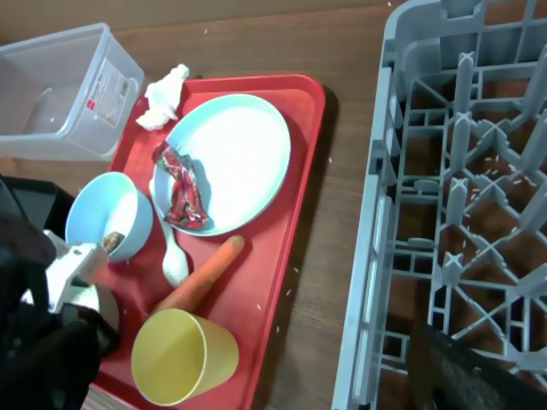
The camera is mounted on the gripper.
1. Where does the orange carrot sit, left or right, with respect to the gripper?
Left.
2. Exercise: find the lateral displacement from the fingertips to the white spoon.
Left: 0.086 metres.
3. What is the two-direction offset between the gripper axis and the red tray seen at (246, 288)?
Left: 0.004 metres and down: 0.172 metres.
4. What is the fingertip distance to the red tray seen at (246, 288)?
Roughly 0.299 metres.
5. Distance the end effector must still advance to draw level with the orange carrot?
Roughly 0.242 metres.
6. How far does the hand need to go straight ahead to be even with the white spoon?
Roughly 0.285 metres.
